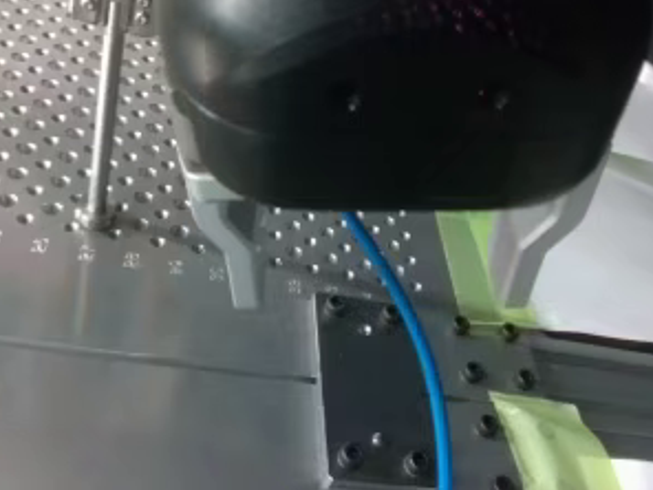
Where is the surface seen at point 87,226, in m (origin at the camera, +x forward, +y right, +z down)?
(0.321, -0.114, -0.009)

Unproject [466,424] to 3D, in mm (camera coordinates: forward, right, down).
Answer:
(311, 65, 84)

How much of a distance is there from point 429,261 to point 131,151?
0.177m

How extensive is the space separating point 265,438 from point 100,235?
0.418 ft

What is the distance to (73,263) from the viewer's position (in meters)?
0.304

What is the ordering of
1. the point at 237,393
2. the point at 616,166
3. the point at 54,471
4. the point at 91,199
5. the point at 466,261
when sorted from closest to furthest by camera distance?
the point at 54,471 < the point at 237,393 < the point at 91,199 < the point at 466,261 < the point at 616,166

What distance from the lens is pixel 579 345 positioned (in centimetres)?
37.7

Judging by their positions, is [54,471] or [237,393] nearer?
[54,471]

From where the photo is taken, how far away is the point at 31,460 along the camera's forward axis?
0.238m

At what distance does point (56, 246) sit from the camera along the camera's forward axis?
30.8cm

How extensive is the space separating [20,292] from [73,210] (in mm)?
56

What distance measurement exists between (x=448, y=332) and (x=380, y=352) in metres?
0.048

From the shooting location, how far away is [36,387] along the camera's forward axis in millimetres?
257

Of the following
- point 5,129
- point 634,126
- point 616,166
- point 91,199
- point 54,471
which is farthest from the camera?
point 634,126

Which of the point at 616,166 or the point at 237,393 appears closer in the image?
the point at 237,393

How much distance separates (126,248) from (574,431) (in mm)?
235

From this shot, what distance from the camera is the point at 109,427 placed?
25.6 cm

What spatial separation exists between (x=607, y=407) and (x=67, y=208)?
0.961 ft

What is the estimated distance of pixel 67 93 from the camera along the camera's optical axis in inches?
15.18

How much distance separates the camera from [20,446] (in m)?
0.240

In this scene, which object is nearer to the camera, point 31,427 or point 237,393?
point 31,427

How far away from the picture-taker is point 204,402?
0.905 ft

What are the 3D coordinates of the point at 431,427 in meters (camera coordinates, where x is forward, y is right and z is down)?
(0.300, 0.047, 0.082)
